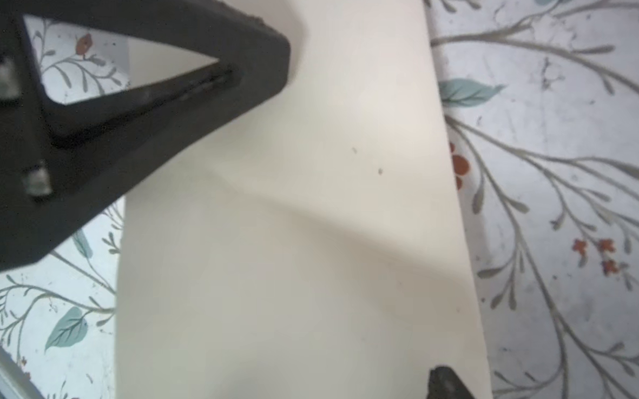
<question>what is distance of the spot at (x=214, y=27) to the camera
[A] 84 millimeters
[B] 123 millimeters
[C] 179 millimeters</question>
<answer>A</answer>
<question>what is distance of the spot at (x=1, y=150) to the camera
[A] 145 millimeters
[B] 212 millimeters
[C] 68 millimeters
[D] 100 millimeters</question>
<answer>C</answer>
<question>what is distance of the spot at (x=554, y=62) to the camera
[A] 55 millimeters
[B] 96 millimeters</question>
<answer>B</answer>
